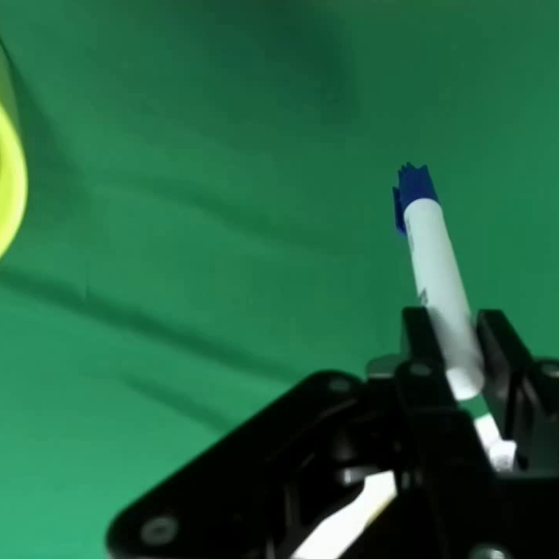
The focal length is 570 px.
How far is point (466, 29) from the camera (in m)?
0.31
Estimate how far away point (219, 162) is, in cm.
28.4
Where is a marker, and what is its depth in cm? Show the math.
Pixel: (442, 300)
Opposite edges: (416, 287), (460, 274)
Span in the image = sqrt((460 - 416)**2 + (287 - 274)**2) = 46 px
Actual span ~ 1.5 cm
Depth = focal length * actual span / span in the image = 570 * 1.5 / 46 = 18.6 cm
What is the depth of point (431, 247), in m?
0.19
